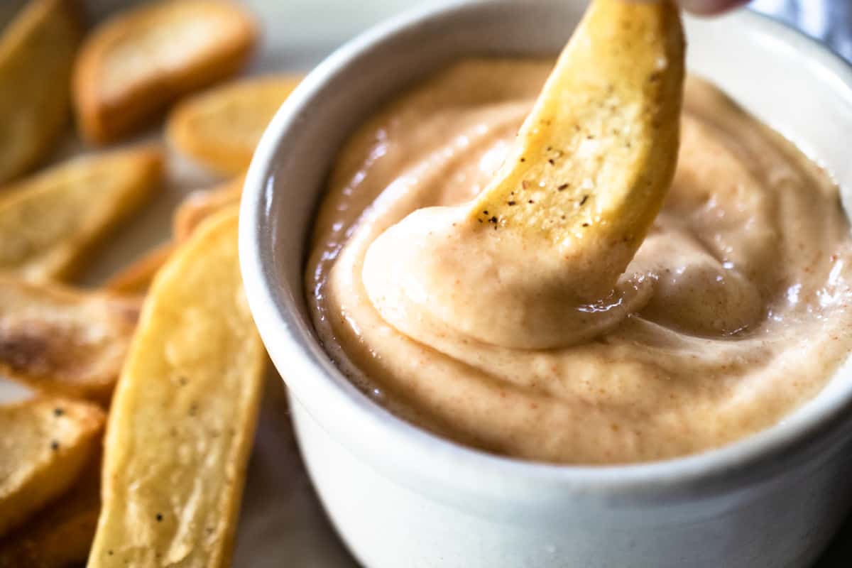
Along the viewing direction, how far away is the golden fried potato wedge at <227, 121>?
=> 27.8 cm
